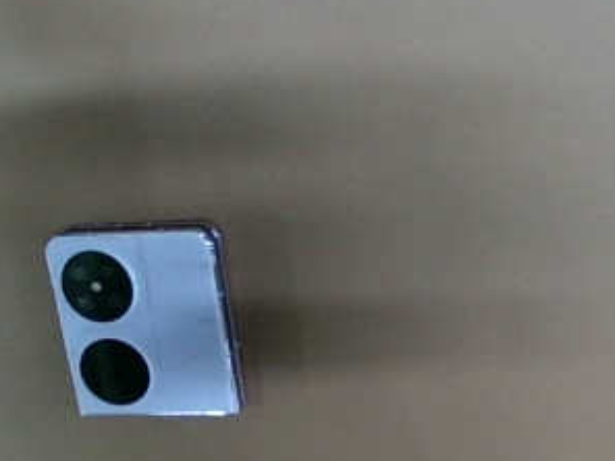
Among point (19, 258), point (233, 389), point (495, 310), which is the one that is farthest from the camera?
point (19, 258)

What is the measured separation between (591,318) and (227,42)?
0.603 ft

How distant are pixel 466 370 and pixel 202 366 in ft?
0.368

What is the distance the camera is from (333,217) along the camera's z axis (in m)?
0.336

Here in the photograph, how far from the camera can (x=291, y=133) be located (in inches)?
13.04

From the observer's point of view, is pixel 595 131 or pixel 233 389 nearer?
pixel 595 131

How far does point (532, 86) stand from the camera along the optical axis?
0.299 metres

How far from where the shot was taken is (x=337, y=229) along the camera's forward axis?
1.105 ft

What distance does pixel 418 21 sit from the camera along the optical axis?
30.5 cm

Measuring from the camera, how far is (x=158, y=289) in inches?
13.69

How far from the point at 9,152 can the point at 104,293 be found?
0.242 ft

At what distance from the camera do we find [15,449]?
1.349 feet

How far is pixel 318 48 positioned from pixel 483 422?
17.2cm

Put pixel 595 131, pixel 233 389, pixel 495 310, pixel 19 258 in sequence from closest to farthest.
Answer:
pixel 595 131, pixel 495 310, pixel 233 389, pixel 19 258

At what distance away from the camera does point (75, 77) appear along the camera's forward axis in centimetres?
35.0

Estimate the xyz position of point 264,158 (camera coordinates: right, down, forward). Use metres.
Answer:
(-0.016, -0.029, 0.337)

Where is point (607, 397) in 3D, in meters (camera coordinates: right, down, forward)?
(0.127, 0.071, 0.324)

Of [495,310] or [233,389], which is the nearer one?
[495,310]

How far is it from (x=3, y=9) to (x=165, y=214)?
0.339 ft

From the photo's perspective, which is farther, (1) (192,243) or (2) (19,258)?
(2) (19,258)

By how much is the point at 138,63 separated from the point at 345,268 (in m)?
0.118

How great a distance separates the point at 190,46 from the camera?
33.3 cm

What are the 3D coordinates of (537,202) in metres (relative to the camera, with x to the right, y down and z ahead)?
(0.091, -0.011, 0.311)
